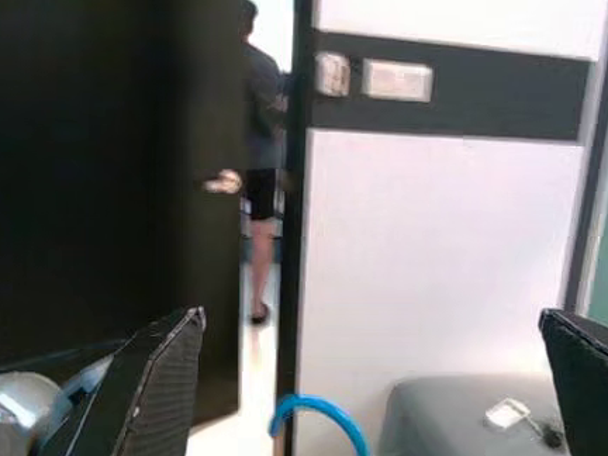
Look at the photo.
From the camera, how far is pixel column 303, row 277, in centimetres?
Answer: Maybe 128.8 centimetres.
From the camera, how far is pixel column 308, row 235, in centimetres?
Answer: Maybe 128.7 centimetres.
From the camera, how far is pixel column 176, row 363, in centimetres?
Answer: Maybe 9.3 centimetres.
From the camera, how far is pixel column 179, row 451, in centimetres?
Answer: Maybe 9.0 centimetres.
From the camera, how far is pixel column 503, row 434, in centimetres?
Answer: Maybe 115.2 centimetres.
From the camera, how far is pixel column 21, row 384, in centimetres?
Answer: Maybe 43.2 centimetres.
